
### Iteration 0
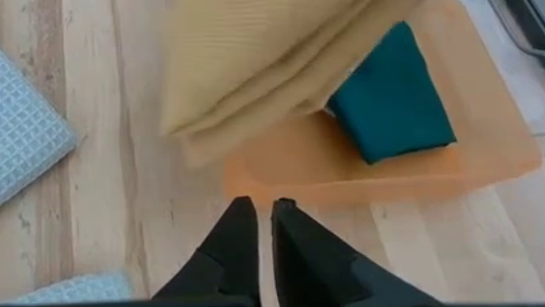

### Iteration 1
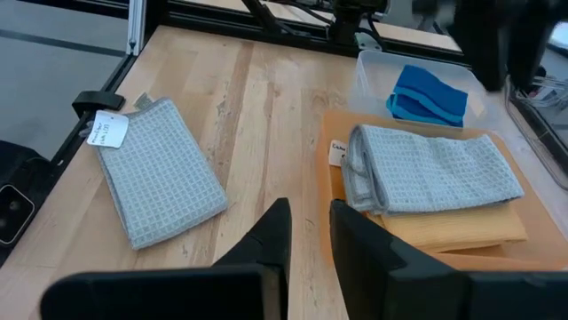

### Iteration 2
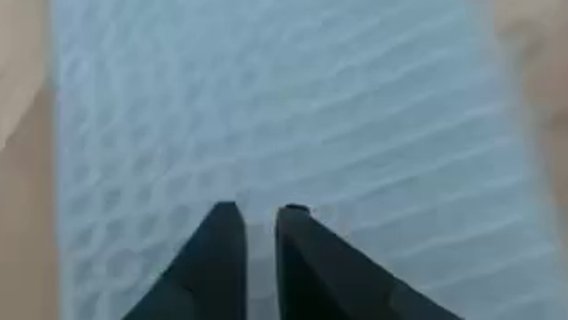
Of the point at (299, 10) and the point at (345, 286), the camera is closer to the point at (345, 286).
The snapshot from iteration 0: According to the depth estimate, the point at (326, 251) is 7.7cm from the camera.
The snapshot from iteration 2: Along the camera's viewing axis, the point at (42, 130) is 15.0cm out.
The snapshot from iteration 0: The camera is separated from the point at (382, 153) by 35.9cm.
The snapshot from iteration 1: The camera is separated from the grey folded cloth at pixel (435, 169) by 32.9cm.
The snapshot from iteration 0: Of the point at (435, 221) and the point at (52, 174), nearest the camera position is the point at (52, 174).
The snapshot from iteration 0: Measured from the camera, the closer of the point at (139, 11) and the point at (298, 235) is the point at (298, 235).
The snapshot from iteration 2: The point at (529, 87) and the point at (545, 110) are 0.7cm apart.
